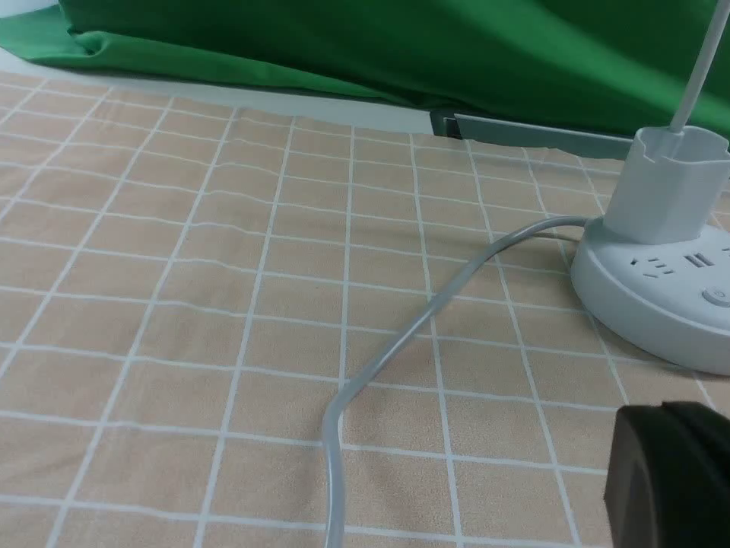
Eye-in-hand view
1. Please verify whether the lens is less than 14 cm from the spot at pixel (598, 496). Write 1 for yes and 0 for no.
0
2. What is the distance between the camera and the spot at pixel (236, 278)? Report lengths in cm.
39.7 cm or so.
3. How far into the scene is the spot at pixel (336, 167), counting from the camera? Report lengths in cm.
It's 53.0 cm away.
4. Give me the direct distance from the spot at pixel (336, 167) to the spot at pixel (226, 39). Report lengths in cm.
approx 18.8 cm
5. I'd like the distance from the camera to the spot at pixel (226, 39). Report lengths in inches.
Roughly 24.6 in.
